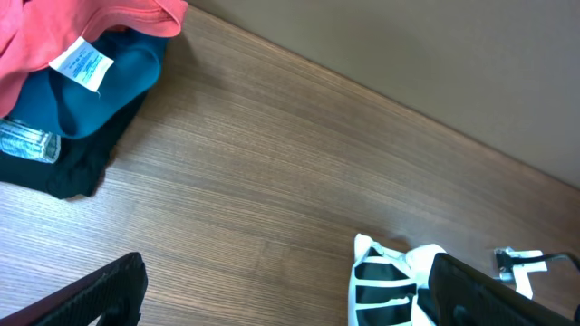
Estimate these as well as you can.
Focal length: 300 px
<question>What distance separates the spot at (157, 116) from the camera?</question>
<answer>374 mm</answer>
<question>What's the z-distance of the spot at (24, 148) from the camera?</question>
<answer>273 mm</answer>
<question>Depth reading at the spot at (341, 132)?</question>
<answer>458 mm</answer>
<question>which one closer to camera, the spot at (362, 27) or the spot at (29, 37)?</question>
<answer>the spot at (29, 37)</answer>
<question>What is the depth value of the spot at (106, 168)?</question>
<answer>343 mm</answer>
<question>Checking: how far is the spot at (164, 85) from my camera right now?</question>
<answer>385 mm</answer>
